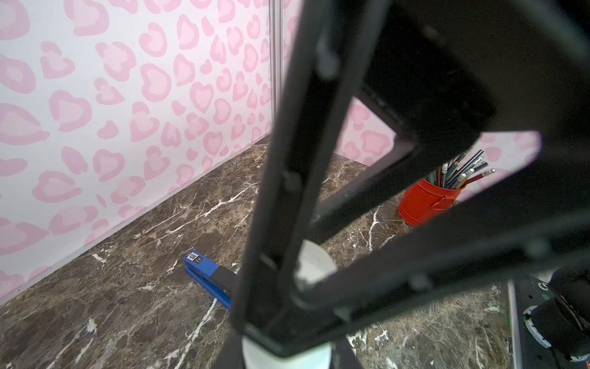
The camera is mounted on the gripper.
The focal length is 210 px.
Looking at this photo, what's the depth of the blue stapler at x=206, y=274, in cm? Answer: 35.1 cm
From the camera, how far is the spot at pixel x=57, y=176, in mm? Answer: 375 mm
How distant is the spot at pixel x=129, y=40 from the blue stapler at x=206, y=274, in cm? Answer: 43.9 cm
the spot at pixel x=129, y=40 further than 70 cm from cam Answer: no
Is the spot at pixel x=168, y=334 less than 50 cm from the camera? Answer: yes
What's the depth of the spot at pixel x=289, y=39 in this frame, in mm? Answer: 685 mm
